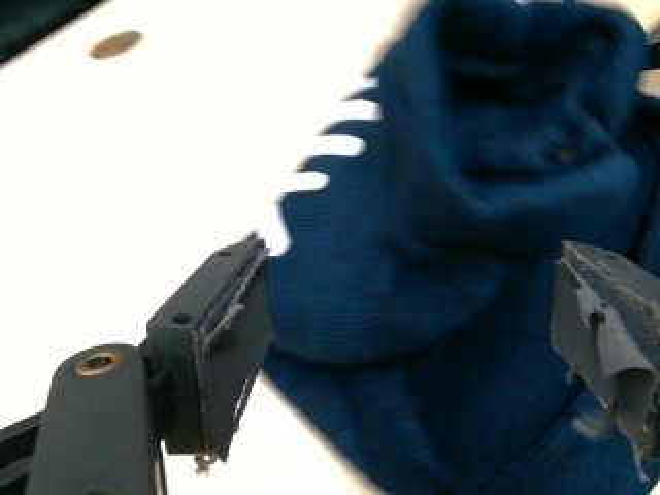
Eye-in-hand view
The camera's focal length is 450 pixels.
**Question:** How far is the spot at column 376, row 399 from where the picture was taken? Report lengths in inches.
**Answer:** 6.6 in

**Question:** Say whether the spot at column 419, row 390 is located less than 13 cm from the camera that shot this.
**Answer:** no

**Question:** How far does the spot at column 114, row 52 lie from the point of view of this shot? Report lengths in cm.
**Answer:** 40.7 cm

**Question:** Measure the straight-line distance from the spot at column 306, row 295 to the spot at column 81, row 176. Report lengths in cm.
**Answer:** 19.3 cm

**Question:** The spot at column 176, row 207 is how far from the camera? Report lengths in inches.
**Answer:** 10.3 in

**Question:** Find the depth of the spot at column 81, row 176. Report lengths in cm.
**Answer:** 29.6 cm

